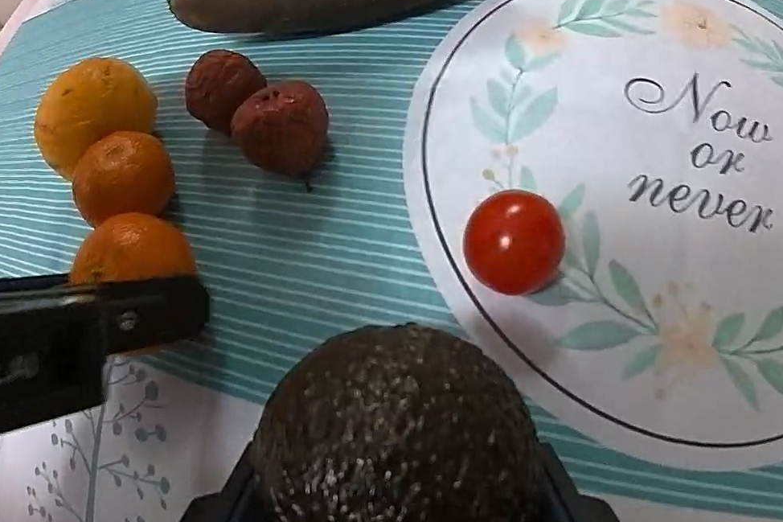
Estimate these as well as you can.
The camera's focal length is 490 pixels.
Which side edge of the image is the avocado near 395,445 not nearer to than the red tomato near 515,239, right or left?
Right.
Is the arm more likely to bump nearby things while moving the red tomato near 515,239 than while moving the avocado near 395,445?
No.
Is the avocado near 395,445 the wrong answer to 'which is more to the right in this image, the avocado near 395,445 or the red tomato near 515,239?'
Yes.
With a single light equally far from each, which of the avocado near 395,445 or the red tomato near 515,239 would shade a tinier patch of the surface behind it?
The red tomato.
A caption banner slides in from one edge of the photo. From which edge, top or bottom, must it come to cover the avocado near 395,445 before the small orange fruit near 122,174?
Bottom.
Pulled directly away from the camera, would the avocado near 395,445 lead the way ahead of the red tomato near 515,239?
No.
